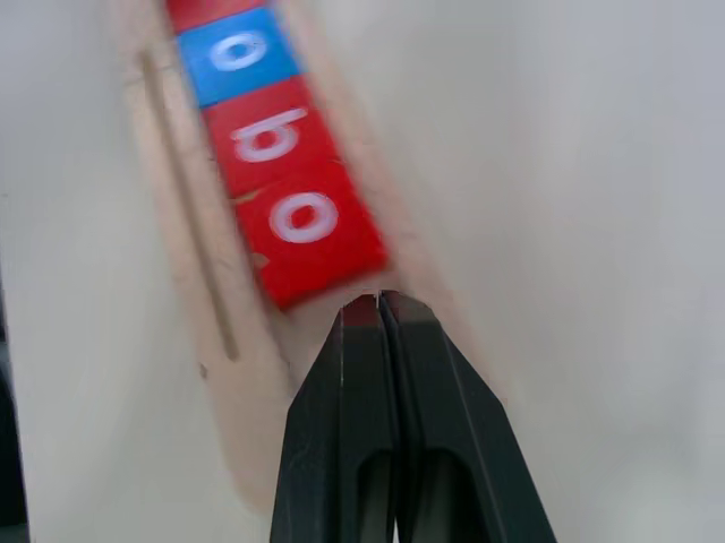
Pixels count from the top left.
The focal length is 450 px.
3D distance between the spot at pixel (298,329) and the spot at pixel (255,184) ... 4 centimeters
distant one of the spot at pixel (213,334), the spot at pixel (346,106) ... The spot at pixel (346,106)
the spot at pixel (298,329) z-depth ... 10 centimeters
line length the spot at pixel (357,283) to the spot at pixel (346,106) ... 6 centimeters
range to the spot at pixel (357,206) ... 11 centimeters
